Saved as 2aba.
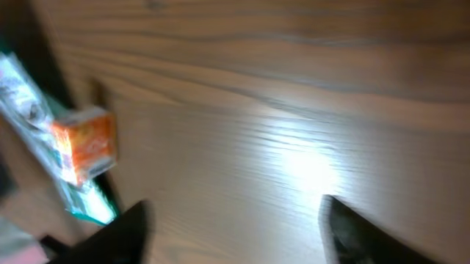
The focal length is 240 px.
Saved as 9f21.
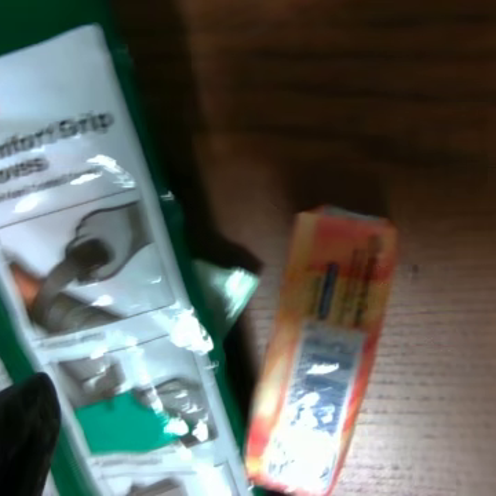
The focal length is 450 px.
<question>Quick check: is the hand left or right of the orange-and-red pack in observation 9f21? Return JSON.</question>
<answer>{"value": "left"}</answer>
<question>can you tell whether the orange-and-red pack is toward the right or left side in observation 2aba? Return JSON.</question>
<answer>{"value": "left"}</answer>
